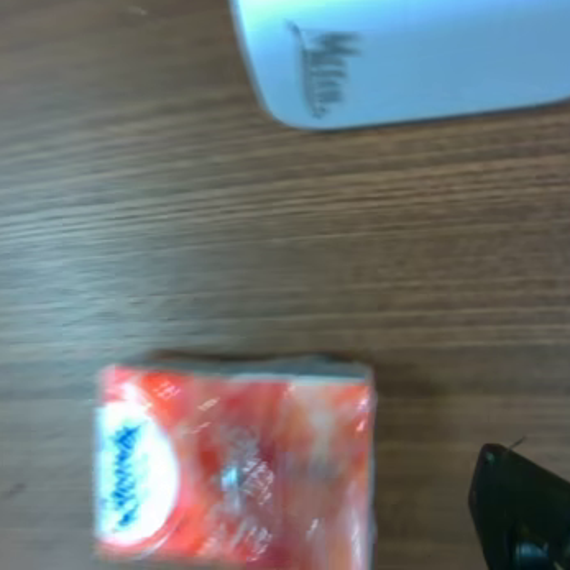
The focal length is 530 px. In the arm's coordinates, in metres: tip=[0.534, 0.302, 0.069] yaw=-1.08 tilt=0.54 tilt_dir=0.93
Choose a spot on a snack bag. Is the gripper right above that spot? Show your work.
Snack bag: at (237, 439)
Going straight down, the gripper lands at: (254, 421)
Gap right in the picture ~ -0.005 m
Gap up in the picture ~ -0.005 m
Picture right, in the arm's axes = (cos(yaw), sin(yaw)) = (cos(-1.08), sin(-1.08)) = (0.471, -0.882)
Picture up, in the arm's axes = (-sin(yaw), cos(yaw)) = (0.882, 0.471)
Move = gap right * picture right + gap up * picture up = -0.005 * (0.471, -0.882) + (-0.005) * (0.882, 0.471) = (-0.007, 0.002) m
Target = tip + move = (0.534, 0.302) + (-0.007, 0.002) = (0.527, 0.304) m
Length of the move = sqrt((-0.007)**2 + 0.002**2) = 0.007 m
Lined up (within 0.02 m)? 0.007 < 0.02, so yes
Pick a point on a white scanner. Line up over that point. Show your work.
White scanner: at (375, 51)
Going straight down, the gripper lands at: (254, 421)
Gap right in the picture ~ 0.029 m
Gap up in the picture ~ 0.086 m
Picture right, in the arm's axes = (cos(yaw), sin(yaw)) = (cos(-1.08), sin(-1.08)) = (0.471, -0.882)
Picture up, in the arm's axes = (-sin(yaw), cos(yaw)) = (0.882, 0.471)
Move = gap right * picture right + gap up * picture up = 0.029 * (0.471, -0.882) + 0.086 * (0.882, 0.471) = (0.090, 0.015) m
Target = tip + move = (0.534, 0.302) + (0.090, 0.015) = (0.624, 0.317) m
Length of the move = sqrt(0.090**2 + 0.015**2) = 0.091 m
Lined up before moving (within 0.02 m)? 0.091 >= 0.02, so no
